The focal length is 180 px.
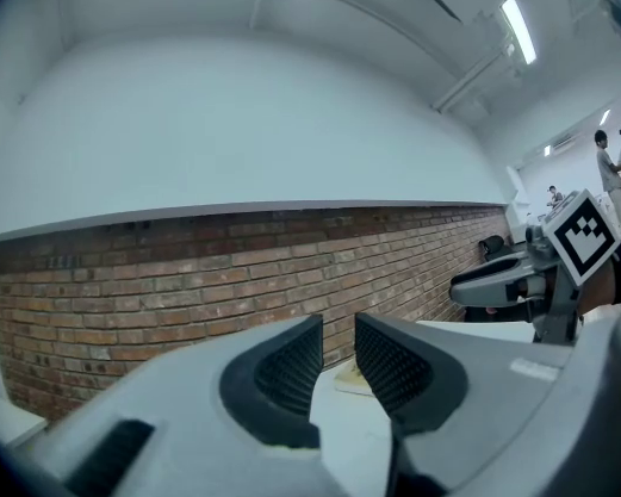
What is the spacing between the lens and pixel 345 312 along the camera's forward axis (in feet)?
2.500

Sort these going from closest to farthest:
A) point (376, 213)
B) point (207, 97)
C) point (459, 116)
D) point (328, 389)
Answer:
1. point (328, 389)
2. point (207, 97)
3. point (376, 213)
4. point (459, 116)

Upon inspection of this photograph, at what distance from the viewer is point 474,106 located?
5.442 feet

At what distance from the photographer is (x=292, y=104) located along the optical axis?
751mm

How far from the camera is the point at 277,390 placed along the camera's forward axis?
75 millimetres

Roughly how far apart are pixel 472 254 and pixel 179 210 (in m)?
2.030

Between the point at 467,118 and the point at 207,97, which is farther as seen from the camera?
the point at 467,118

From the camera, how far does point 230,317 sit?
621mm

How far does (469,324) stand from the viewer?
22.88 inches

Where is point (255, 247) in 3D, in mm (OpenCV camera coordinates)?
(-216, -3, 705)

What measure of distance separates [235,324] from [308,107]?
104.9 centimetres

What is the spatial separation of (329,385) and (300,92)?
1373 millimetres

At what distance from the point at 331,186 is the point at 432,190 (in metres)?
0.782

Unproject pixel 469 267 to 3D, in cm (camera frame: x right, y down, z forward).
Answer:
(131.9, 19.8, 117.9)

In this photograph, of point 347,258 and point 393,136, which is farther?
point 393,136

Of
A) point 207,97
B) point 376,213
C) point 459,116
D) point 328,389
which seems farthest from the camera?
point 459,116

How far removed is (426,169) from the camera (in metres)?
1.031

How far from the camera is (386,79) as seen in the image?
4.111 feet

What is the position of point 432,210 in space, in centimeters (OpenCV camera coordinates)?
(91.6, -27.6, 115.1)

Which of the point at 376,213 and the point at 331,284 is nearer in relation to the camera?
the point at 331,284

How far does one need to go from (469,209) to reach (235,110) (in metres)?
2.163

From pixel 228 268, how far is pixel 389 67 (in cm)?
241.8

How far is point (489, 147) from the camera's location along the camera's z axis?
200.7 cm
